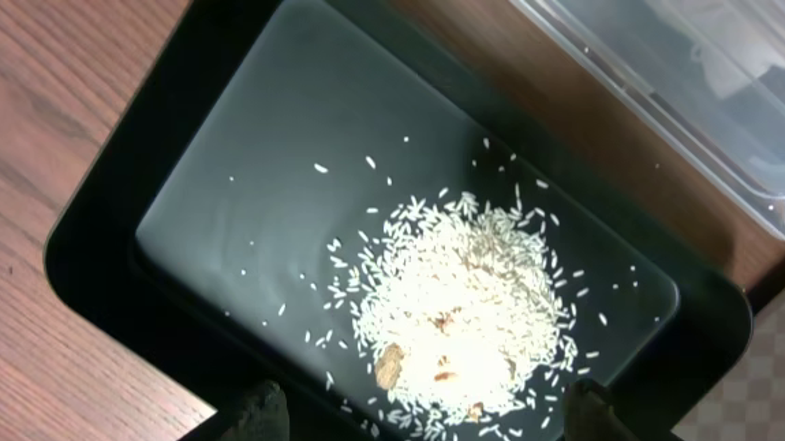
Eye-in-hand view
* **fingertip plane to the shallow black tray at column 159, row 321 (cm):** 11
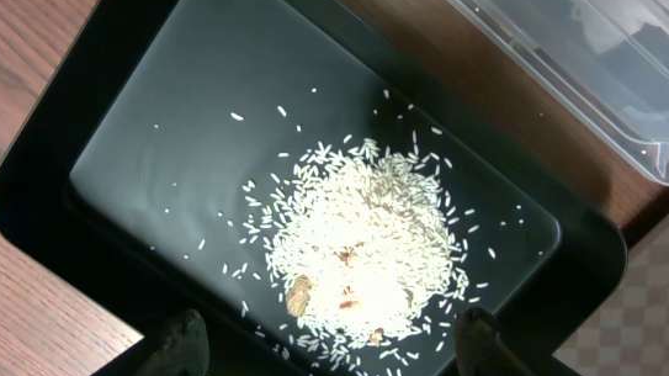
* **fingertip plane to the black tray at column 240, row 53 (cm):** 15
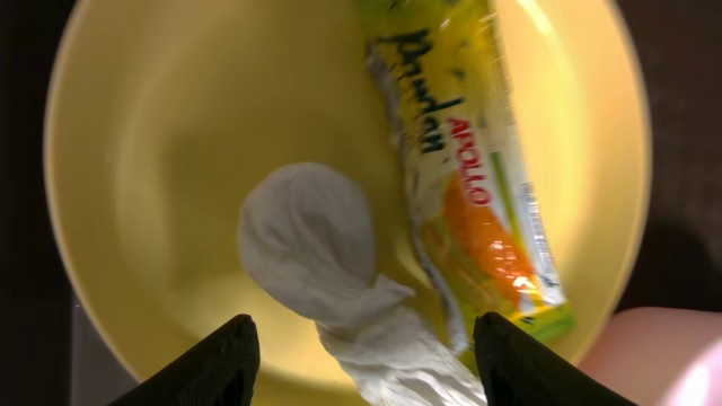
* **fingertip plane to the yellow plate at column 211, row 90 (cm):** 4
